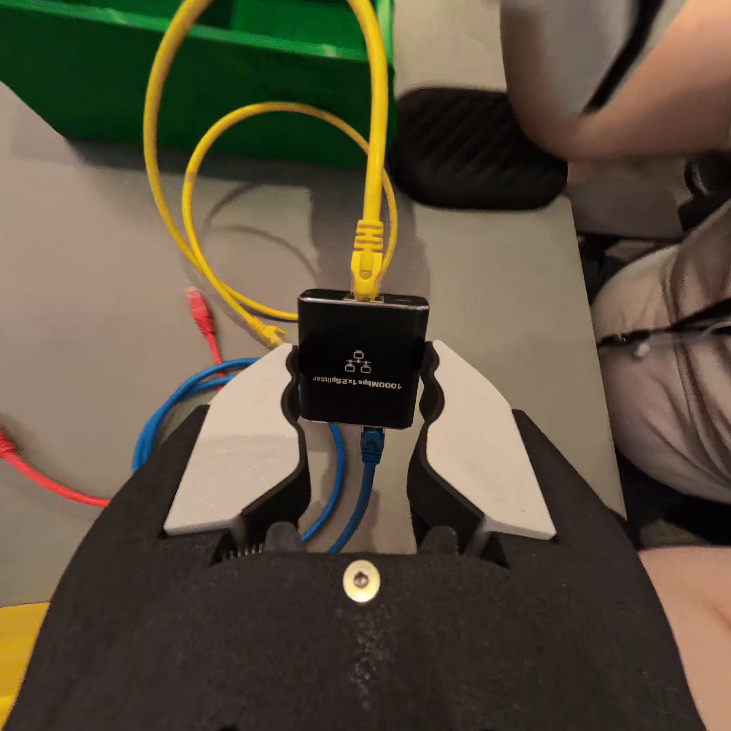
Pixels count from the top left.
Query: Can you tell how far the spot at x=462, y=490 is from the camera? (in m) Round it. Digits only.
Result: 0.07
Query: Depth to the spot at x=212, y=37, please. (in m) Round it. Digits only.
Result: 0.18
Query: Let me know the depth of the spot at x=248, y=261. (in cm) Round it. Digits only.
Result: 27
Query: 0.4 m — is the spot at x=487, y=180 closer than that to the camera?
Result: Yes.
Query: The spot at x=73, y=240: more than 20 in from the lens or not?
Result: No.
